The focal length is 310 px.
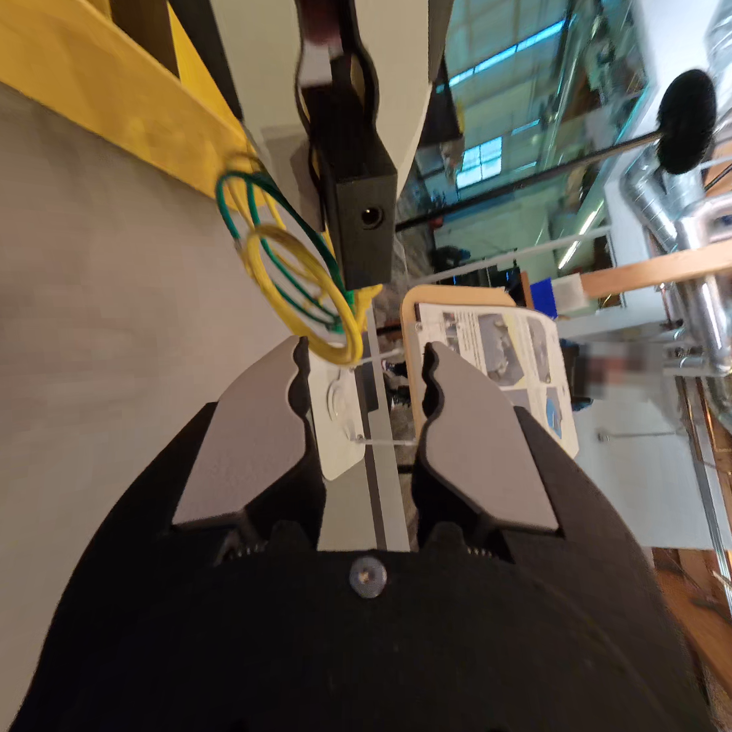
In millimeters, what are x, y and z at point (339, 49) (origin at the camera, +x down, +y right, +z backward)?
(-1601, -136, -1553)

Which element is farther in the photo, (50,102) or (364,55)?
(50,102)

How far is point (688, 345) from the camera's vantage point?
2.651 meters

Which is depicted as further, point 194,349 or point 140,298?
point 194,349

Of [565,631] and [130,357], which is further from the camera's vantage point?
[130,357]

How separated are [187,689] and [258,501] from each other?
2.8cm

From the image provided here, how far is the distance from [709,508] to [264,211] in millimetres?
5330

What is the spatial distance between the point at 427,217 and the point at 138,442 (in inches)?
76.04

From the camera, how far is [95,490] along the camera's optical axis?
214mm

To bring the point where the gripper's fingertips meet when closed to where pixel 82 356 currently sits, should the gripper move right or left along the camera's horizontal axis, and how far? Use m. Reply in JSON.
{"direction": "left", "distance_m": 0.204}

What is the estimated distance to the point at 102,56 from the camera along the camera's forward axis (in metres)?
0.192

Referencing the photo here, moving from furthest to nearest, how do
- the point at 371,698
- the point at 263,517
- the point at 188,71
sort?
the point at 188,71
the point at 263,517
the point at 371,698

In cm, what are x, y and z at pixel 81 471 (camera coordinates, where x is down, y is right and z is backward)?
(7.2, -19.4, -20.9)

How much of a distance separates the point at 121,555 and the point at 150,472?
18 millimetres

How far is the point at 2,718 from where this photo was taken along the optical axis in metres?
0.162

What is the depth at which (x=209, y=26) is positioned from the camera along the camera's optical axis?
9.8 centimetres

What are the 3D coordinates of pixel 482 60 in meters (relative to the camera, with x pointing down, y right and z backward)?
(-4.958, 1.890, -4.983)

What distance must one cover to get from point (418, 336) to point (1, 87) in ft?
1.395

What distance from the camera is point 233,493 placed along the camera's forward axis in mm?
65

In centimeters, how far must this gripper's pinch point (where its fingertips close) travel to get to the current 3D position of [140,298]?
23.5

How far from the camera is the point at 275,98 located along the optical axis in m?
0.114

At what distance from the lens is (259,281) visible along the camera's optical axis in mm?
179

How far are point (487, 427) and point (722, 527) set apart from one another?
5.340 m

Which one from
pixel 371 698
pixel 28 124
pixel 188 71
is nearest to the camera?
pixel 371 698

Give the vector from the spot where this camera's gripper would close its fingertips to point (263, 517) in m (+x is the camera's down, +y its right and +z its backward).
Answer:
(0.041, -0.022, 0.080)

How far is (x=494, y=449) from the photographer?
7.6cm

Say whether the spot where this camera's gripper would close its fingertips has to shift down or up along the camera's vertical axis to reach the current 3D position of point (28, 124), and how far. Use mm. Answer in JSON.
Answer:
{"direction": "up", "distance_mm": 159}
